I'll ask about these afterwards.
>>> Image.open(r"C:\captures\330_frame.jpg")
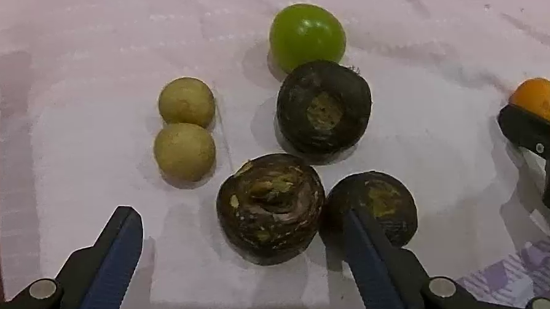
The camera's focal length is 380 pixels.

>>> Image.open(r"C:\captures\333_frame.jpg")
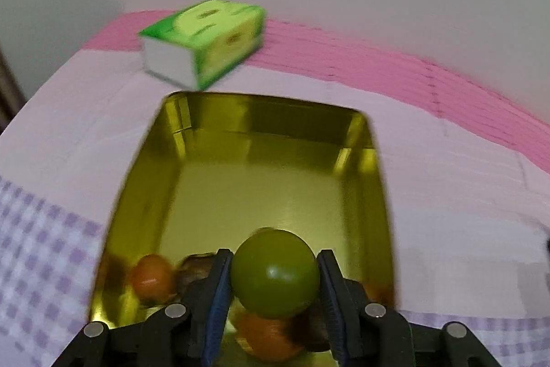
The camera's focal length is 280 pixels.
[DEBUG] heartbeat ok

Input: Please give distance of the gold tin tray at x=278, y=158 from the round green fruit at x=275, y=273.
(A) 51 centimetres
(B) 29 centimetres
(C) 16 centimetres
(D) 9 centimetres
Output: (C)
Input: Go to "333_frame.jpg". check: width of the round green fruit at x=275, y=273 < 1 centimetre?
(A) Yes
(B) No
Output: (B)
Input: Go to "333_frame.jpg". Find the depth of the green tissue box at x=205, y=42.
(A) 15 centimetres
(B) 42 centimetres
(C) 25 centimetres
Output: (C)
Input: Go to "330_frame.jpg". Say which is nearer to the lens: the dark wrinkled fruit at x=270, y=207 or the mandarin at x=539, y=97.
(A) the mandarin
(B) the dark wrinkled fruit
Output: (B)
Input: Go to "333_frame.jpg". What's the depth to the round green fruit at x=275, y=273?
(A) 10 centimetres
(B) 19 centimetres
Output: (A)
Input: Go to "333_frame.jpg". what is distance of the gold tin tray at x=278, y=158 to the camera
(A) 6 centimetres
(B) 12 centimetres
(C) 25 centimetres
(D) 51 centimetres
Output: (C)
